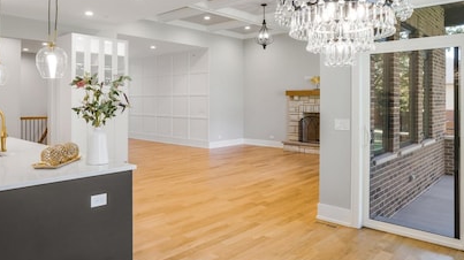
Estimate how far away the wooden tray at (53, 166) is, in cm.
252.3
